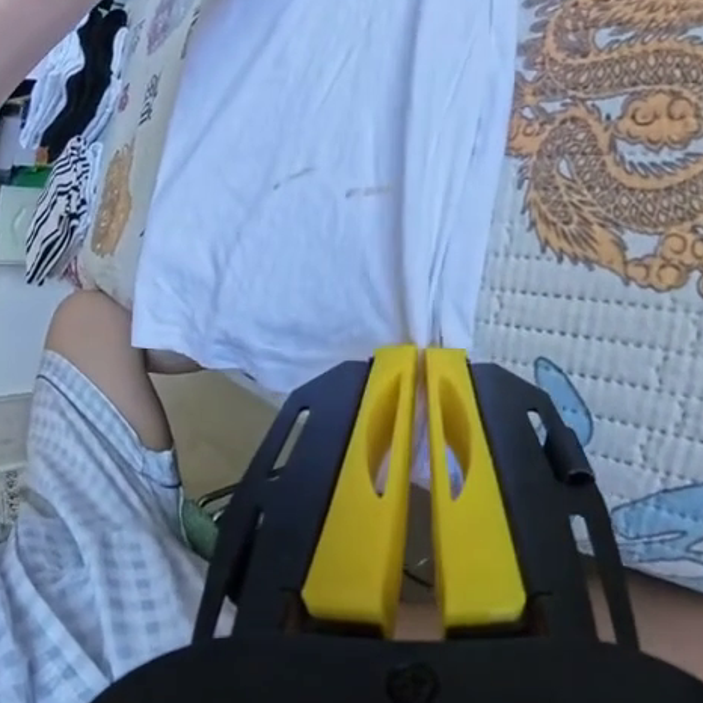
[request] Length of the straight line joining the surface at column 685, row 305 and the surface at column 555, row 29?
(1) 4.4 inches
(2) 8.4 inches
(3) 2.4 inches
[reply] 1
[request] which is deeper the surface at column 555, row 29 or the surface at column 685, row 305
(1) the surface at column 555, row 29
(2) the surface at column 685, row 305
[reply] 1
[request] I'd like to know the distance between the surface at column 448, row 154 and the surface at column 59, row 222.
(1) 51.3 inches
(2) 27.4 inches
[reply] 2
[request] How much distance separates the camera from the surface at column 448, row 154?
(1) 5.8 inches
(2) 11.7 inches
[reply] 1
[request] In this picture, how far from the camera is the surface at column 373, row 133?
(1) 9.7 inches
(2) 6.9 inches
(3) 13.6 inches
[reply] 2
